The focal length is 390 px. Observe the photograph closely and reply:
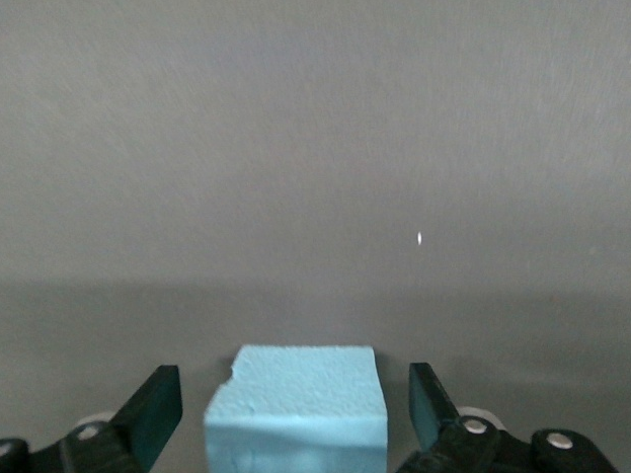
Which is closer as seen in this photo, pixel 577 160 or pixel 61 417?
pixel 577 160

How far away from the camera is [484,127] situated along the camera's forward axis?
6.37 inches

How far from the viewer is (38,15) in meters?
0.168

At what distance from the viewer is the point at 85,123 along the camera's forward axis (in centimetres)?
17.1

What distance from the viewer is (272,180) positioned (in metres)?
0.168

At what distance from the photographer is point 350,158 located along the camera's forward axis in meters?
0.166

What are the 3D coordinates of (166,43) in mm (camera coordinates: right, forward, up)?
(-63, 166, 81)

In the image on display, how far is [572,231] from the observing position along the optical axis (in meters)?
0.164

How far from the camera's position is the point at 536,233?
6.50 inches

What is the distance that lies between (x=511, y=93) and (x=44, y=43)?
0.652ft

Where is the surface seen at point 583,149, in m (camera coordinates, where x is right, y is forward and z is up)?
(0.112, 0.161, 0.036)

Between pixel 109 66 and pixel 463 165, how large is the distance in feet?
0.511

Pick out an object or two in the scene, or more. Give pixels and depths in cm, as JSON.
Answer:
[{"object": "small soft-edged blue block", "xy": [297, 412], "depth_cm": 13.2}]

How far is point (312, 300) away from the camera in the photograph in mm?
171

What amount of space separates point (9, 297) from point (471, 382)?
0.695 ft

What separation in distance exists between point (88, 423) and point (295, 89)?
138 millimetres
